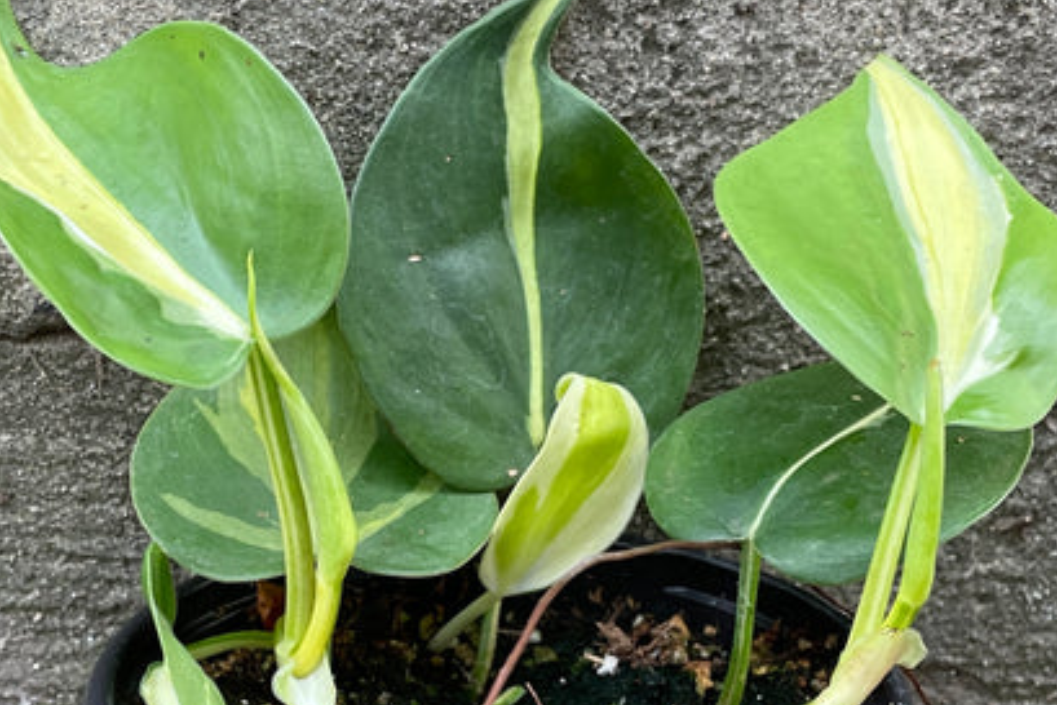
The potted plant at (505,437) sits 353mm from the camera.
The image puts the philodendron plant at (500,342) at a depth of 350mm.
